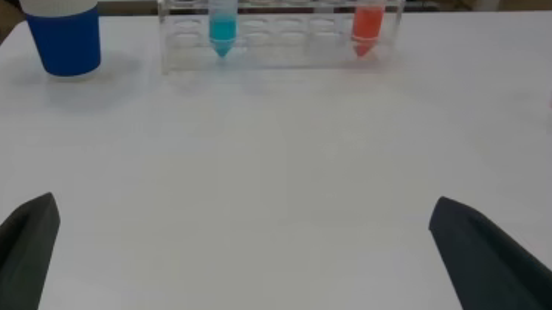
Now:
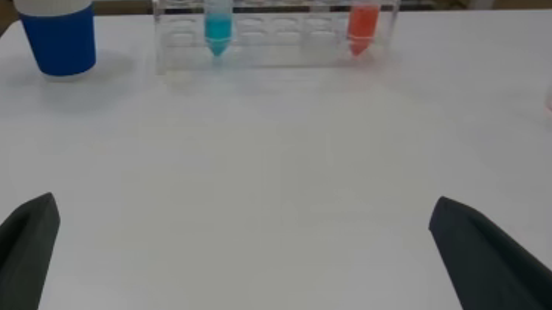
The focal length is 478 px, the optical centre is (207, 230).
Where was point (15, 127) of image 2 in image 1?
[21, 127]
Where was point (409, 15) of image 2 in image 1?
[414, 16]
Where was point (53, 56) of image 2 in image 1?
[59, 57]
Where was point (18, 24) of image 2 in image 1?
[24, 24]
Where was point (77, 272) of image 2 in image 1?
[82, 271]
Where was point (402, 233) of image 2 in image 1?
[406, 234]
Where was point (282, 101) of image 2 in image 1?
[286, 101]
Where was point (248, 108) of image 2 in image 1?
[253, 109]
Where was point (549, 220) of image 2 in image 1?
out of view
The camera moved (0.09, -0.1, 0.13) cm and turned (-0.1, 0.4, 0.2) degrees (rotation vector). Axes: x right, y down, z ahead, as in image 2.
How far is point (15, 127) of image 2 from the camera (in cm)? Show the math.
In image 1: (21, 127)
Lens distortion: small
Corrected for the turn = (21, 127) rotated by (0.1, -0.4, -0.2) degrees = (17, 126)
Parallax in x = 17 - 15 = 2 px, too small to triangulate
Depth by eye: about 42.6 cm
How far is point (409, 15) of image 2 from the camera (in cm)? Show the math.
In image 1: (414, 16)
Lens distortion: small
Corrected for the turn = (414, 16) rotated by (0.1, -0.4, -0.2) degrees = (409, 15)
Parallax in x = 409 - 409 = 0 px, too small to triangulate
Depth by eye: about 61.1 cm
